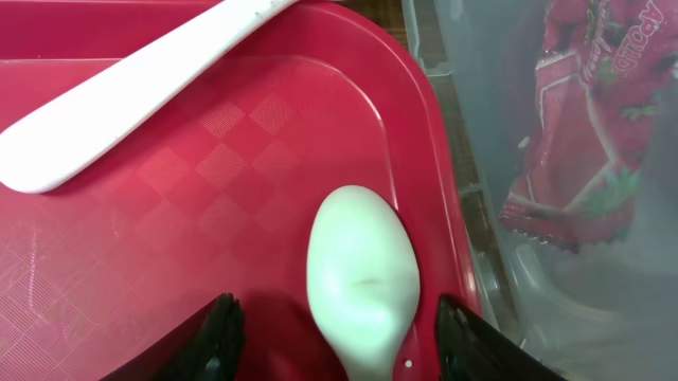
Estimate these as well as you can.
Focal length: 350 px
[request] The red tray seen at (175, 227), left or right of the fingertips, and how much (centimetres)?
[reply] left 4.9 cm
[request] How far does the arm still need to advance before the fingertips are even with the red tray (centimetres)?
[reply] 1.7 cm
[request] The red tray relative to the end effector axis, up/down, as seen from the wrist camera (centimetres)?
[reply] up 1.7 cm
